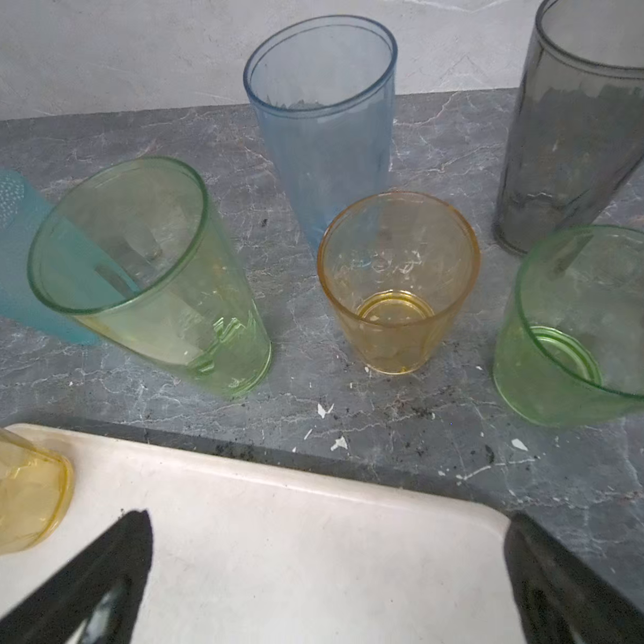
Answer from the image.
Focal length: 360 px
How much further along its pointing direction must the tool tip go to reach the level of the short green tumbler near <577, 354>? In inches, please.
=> approx. 5.7 inches
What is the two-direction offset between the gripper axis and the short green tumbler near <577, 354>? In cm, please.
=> right 16.2 centimeters / down 3.6 centimeters
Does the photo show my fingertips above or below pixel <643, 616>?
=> above
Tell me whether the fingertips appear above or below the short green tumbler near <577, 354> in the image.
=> below
